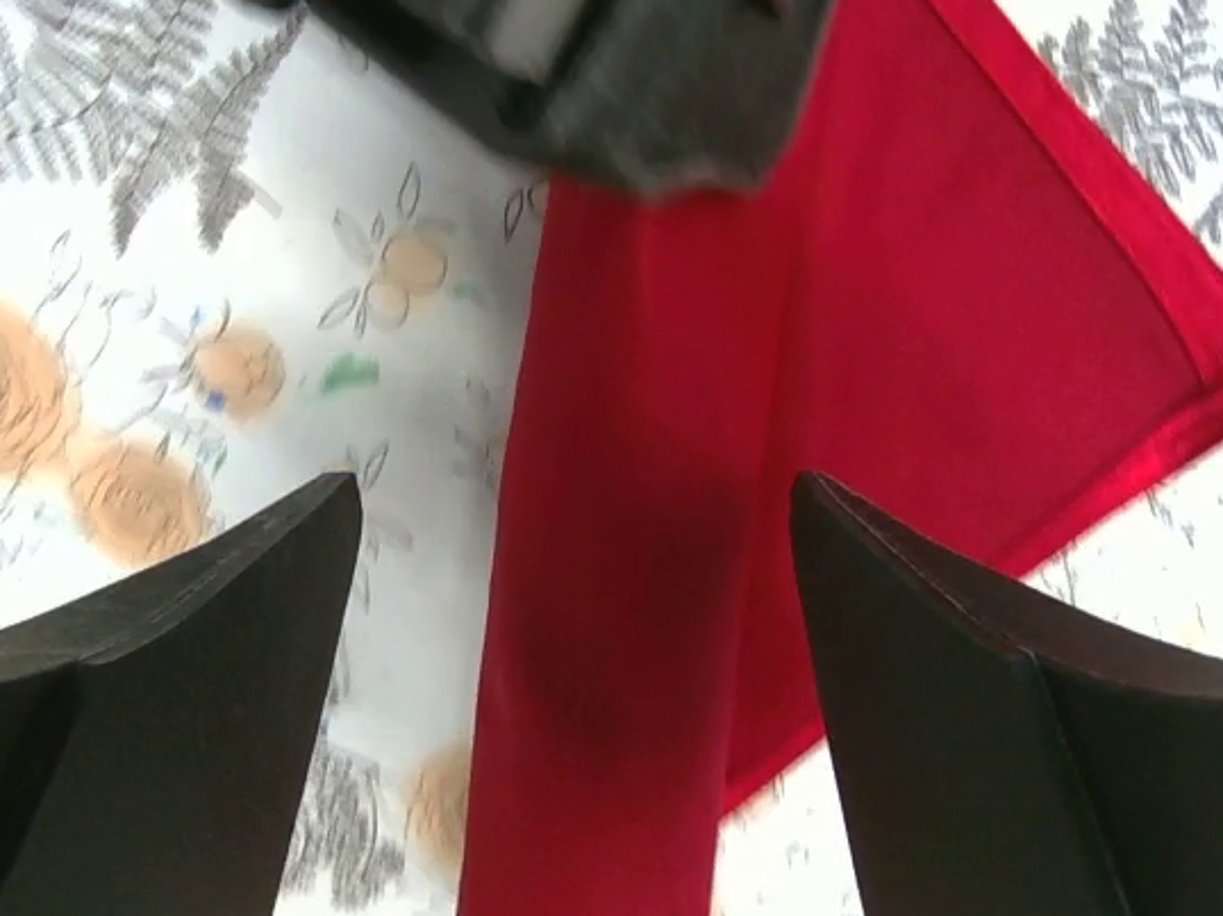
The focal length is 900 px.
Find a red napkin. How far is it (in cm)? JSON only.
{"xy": [955, 314], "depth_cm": 16.9}
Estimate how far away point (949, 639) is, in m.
0.086
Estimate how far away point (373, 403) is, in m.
0.182
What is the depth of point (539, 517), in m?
0.173
